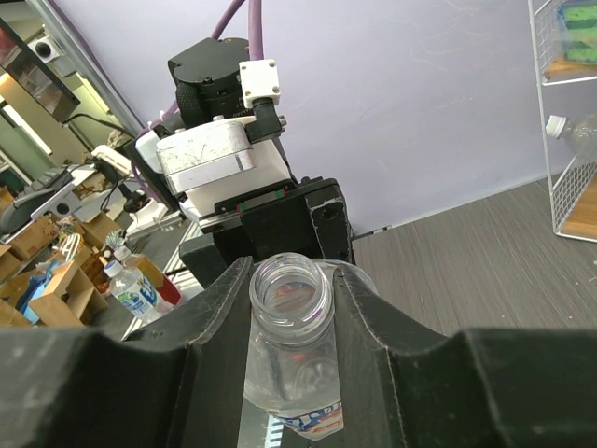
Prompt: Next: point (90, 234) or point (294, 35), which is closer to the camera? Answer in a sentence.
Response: Measured from the camera, the closer of point (90, 234) and point (294, 35) is point (294, 35).

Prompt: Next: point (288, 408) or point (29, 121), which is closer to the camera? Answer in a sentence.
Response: Measured from the camera, the closer of point (288, 408) and point (29, 121) is point (288, 408).

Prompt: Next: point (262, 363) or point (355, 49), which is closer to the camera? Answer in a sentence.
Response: Measured from the camera, the closer of point (262, 363) and point (355, 49) is point (262, 363).

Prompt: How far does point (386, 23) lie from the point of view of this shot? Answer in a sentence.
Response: The camera sees point (386, 23) at a depth of 59.6 centimetres.

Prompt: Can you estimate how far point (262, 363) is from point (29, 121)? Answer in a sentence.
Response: The estimated distance from point (262, 363) to point (29, 121) is 487.6 centimetres.

